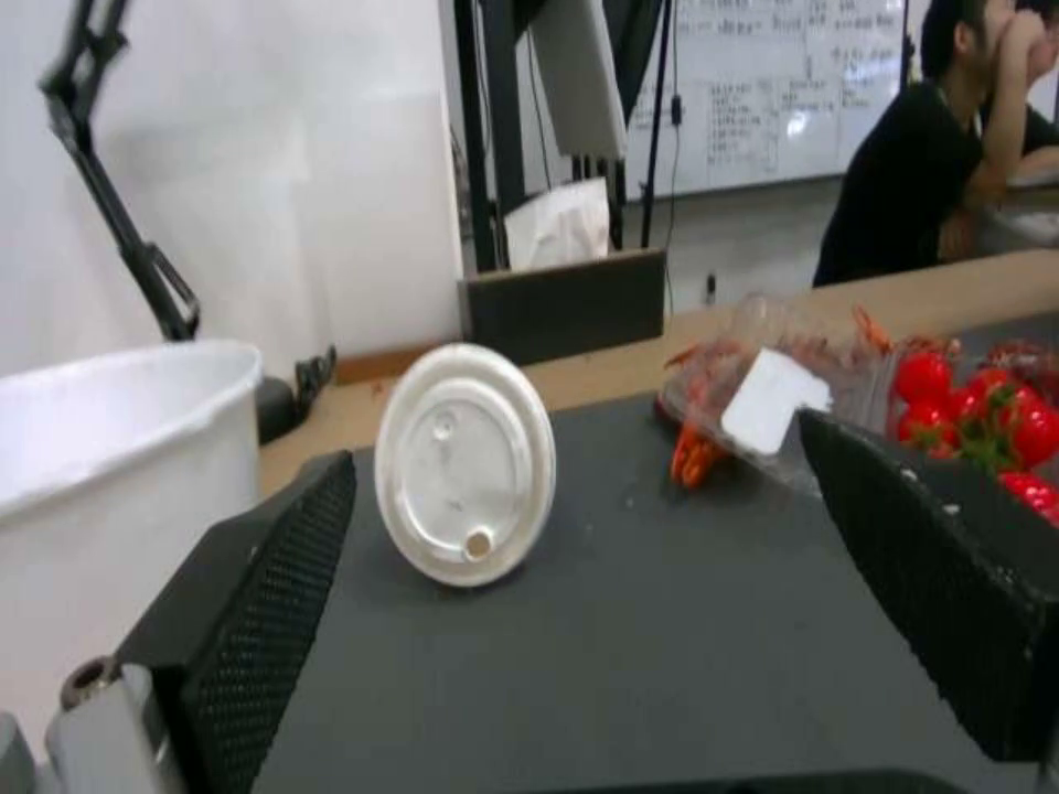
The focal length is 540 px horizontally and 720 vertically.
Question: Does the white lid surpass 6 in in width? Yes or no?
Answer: no

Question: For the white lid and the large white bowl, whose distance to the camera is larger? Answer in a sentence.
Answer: Of the white lid and the large white bowl, the one farther from the camera is the white lid.

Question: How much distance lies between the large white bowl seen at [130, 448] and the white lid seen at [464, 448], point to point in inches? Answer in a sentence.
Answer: The real-world distance between the large white bowl seen at [130, 448] and the white lid seen at [464, 448] is approximately 5.0 in.

